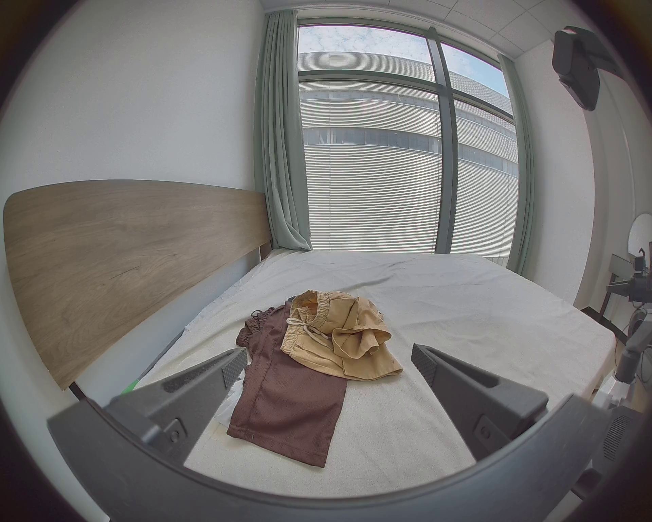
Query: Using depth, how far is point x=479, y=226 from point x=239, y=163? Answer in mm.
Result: The distance is about 2164 millimetres.
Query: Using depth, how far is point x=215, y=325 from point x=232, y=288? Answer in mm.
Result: The distance is about 323 millimetres.
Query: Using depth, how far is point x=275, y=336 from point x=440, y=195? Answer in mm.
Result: The distance is about 1813 millimetres.
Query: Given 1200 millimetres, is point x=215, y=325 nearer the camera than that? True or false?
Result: True.
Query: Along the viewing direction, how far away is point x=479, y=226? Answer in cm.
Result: About 140.7 centimetres.
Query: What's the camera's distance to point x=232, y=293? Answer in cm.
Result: The camera is 76.0 centimetres from point x=232, y=293.
